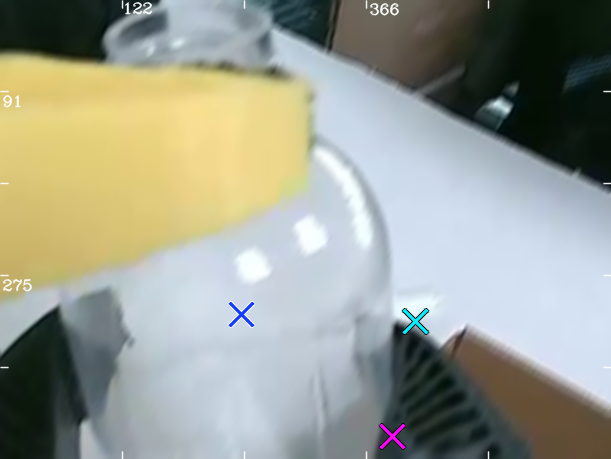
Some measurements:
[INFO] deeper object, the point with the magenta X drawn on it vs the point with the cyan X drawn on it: The point with the cyan X drawn on it
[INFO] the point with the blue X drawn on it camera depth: 10.5 cm
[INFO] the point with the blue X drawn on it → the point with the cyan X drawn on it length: 32.5 cm
